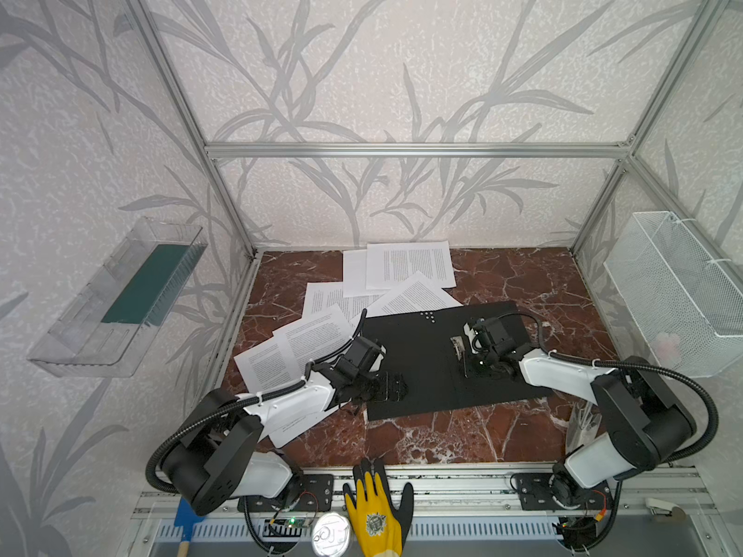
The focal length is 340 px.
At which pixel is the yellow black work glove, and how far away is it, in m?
(369, 488), 0.739 m
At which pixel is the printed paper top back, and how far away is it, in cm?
(389, 265), 119.1 cm
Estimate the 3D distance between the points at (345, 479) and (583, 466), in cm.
49.9
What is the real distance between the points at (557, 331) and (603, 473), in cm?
50.3
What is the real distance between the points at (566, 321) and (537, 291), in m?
0.13
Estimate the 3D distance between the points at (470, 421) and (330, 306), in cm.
53.1
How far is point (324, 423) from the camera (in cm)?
85.4
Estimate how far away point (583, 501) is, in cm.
69.6
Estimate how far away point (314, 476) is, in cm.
77.3
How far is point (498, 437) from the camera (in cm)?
83.6
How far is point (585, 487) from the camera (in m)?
0.63
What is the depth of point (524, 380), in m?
0.67
